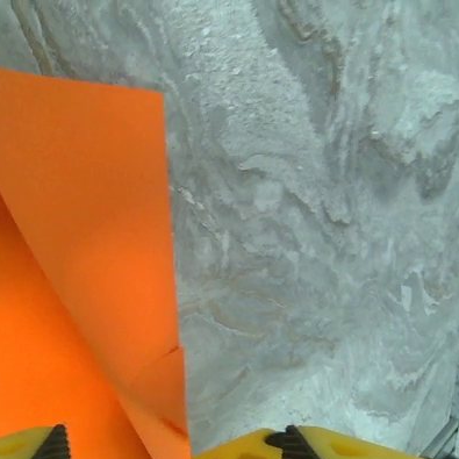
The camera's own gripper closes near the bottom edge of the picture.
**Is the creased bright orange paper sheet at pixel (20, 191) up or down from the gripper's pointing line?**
up

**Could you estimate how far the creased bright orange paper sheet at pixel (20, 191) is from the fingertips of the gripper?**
~3.2 inches

